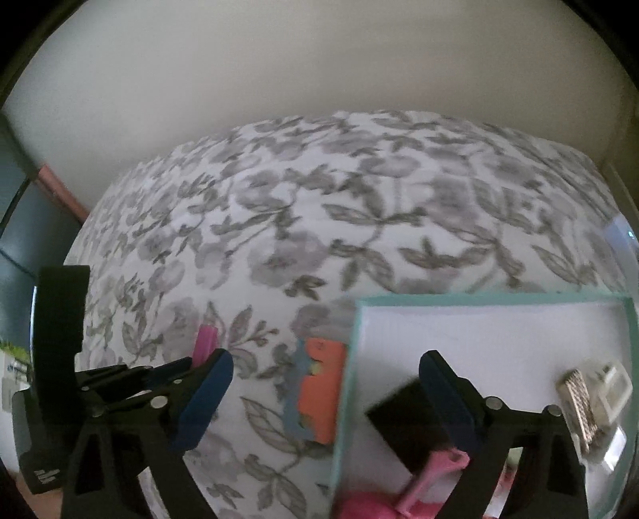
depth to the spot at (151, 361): 20.2 cm
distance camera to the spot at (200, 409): 7.1 cm
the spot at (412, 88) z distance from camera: 28.9 cm
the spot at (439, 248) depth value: 18.8 cm
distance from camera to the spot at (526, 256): 16.5 cm
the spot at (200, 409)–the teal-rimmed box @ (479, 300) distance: 16.6 cm
